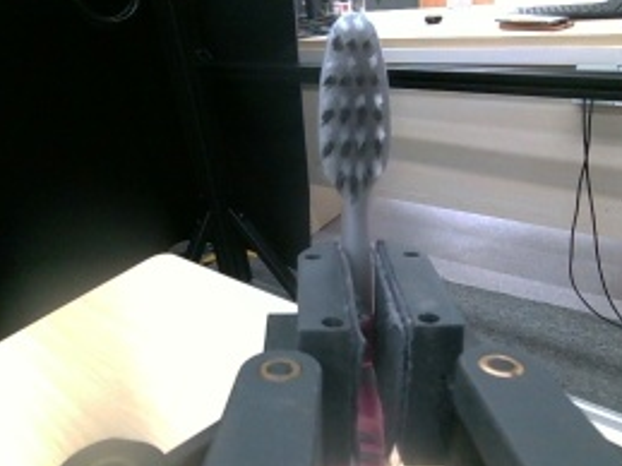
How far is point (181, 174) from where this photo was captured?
169.1cm

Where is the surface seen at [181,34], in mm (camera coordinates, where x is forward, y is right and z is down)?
(1434, -351, -537)

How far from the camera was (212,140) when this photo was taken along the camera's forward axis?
1.585m

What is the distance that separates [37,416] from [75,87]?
44.76 inches

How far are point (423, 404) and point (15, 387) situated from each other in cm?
54.3

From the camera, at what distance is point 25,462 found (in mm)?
419

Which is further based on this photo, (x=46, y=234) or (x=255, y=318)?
(x=46, y=234)

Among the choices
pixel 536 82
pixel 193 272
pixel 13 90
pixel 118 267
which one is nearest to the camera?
pixel 193 272

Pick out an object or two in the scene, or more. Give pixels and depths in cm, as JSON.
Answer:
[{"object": "toothbrush", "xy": [351, 99], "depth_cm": 9.3}]

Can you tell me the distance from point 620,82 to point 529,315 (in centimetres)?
85.1

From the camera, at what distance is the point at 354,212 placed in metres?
0.099

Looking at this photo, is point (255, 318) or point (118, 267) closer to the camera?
point (255, 318)

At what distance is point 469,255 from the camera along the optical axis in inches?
72.18

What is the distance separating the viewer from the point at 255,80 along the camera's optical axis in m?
1.373

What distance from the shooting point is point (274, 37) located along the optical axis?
131.6cm

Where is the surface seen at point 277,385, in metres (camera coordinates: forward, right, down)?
(0.066, -0.004, 0.020)

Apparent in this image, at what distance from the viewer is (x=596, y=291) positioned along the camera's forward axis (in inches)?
58.45

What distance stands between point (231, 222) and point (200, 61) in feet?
1.653
